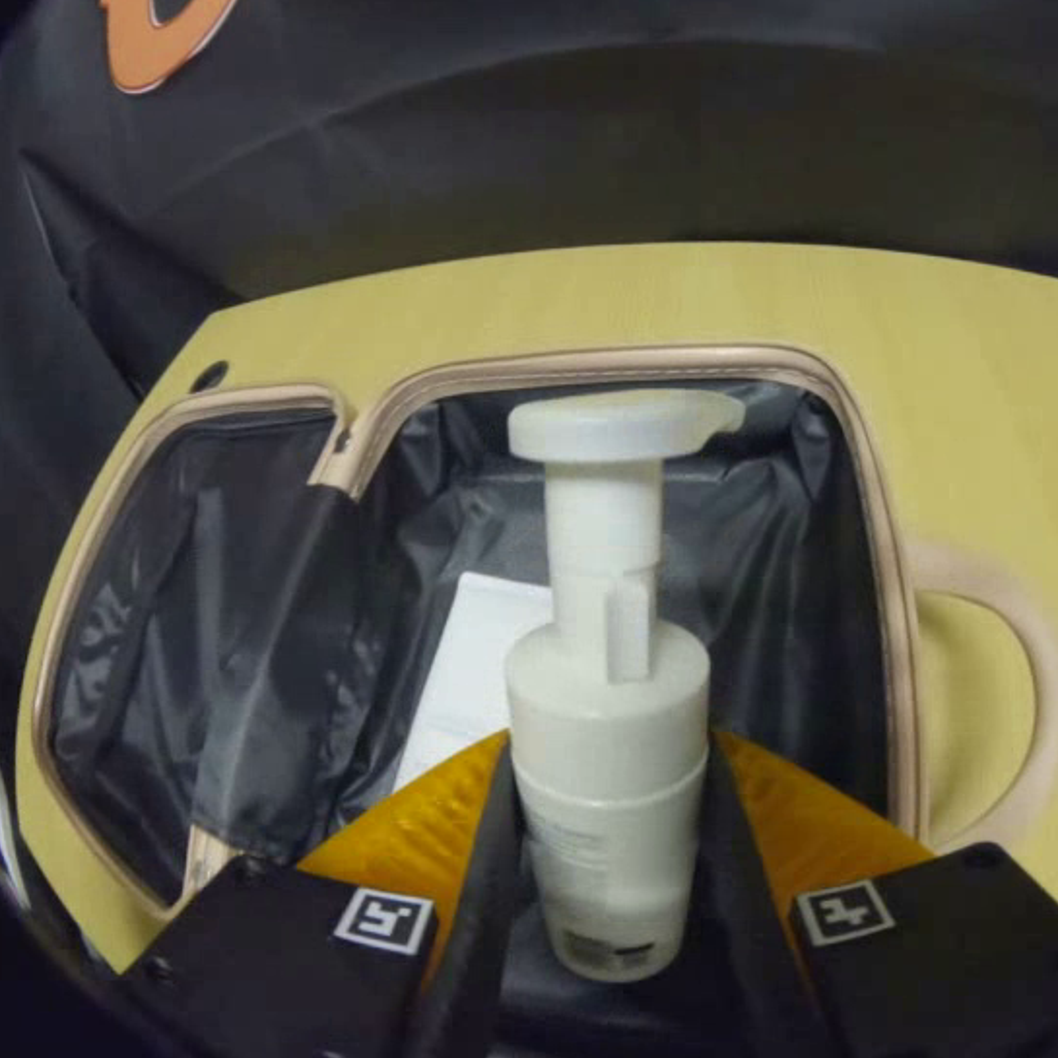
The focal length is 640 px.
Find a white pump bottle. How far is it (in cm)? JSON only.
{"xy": [612, 668], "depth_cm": 10.0}
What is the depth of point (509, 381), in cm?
28.7
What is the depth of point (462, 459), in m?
0.318
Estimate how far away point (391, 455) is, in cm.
28.9
